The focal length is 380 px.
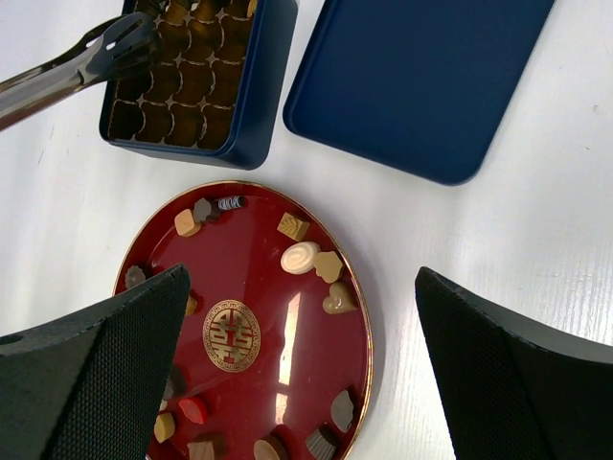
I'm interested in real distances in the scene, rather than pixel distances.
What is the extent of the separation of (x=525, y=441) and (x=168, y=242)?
39.7 centimetres

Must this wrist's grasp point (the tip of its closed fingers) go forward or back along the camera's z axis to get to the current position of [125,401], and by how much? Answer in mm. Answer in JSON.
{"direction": "back", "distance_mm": 51}

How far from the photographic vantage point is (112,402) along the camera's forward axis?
9.2 cm

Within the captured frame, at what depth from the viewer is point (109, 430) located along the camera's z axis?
91 millimetres

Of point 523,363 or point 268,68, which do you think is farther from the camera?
point 268,68

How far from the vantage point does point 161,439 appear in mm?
379

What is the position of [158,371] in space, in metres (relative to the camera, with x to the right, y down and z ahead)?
(-0.048, 0.045, 0.119)

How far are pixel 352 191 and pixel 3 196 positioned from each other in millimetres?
576

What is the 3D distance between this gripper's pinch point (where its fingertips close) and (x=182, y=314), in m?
0.048

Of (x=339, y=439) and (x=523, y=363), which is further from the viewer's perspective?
(x=339, y=439)

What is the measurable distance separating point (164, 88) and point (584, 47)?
37.5 cm

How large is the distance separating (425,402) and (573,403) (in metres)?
0.257

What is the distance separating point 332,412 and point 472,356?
240mm

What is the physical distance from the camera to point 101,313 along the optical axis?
0.305 ft

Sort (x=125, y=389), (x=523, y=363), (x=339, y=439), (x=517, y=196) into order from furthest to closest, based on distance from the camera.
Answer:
(x=339, y=439)
(x=517, y=196)
(x=125, y=389)
(x=523, y=363)

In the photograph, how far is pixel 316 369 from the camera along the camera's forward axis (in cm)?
32.8

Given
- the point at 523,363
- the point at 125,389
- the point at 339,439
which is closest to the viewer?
the point at 523,363

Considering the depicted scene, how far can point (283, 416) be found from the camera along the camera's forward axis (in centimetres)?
33.8

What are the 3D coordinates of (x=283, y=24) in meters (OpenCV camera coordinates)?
(-0.024, -0.195, 0.355)

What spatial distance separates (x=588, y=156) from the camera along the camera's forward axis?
0.853ft

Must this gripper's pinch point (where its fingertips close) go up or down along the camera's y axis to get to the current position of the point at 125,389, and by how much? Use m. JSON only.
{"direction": "down", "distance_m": 0.024}

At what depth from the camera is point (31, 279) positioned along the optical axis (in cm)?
53.3

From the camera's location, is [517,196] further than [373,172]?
No

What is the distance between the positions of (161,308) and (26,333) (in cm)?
4.2

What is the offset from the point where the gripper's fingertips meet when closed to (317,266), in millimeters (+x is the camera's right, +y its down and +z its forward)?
(11, 14, 173)

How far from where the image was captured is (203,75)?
1.220 ft

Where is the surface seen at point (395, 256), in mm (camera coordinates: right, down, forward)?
(72, 22, 312)
